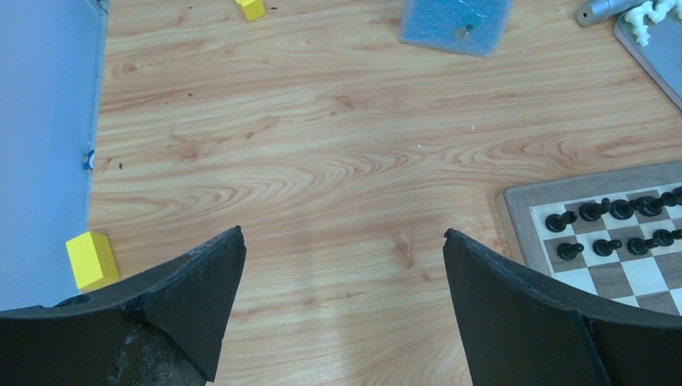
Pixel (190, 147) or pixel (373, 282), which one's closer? pixel (373, 282)
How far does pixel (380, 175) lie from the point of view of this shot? 14.5 in
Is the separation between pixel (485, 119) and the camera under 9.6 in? nope
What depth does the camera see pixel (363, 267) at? 13.3 in
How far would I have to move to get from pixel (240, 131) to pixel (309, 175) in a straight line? 3.8 in
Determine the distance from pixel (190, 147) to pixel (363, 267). 9.1 in
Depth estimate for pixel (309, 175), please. 14.6 in
